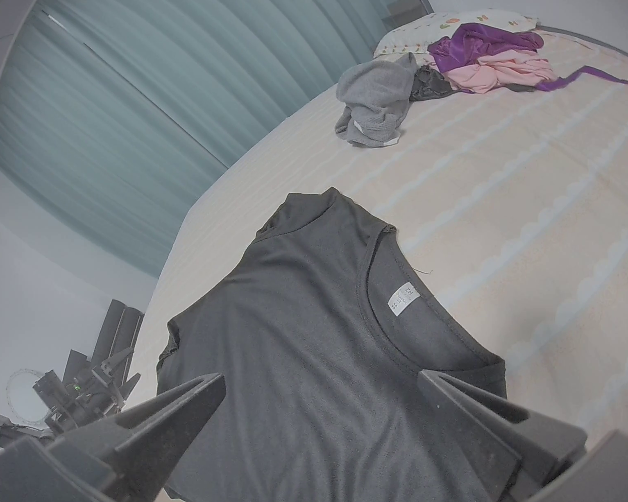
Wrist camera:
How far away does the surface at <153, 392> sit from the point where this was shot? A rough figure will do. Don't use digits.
thirty-nine centimetres
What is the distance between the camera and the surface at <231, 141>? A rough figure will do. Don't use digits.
one hundred forty centimetres
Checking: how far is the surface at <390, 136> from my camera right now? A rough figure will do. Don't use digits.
thirty-four centimetres
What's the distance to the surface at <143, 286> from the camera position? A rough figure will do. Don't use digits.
one hundred ninety-nine centimetres
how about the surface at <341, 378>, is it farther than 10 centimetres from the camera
yes
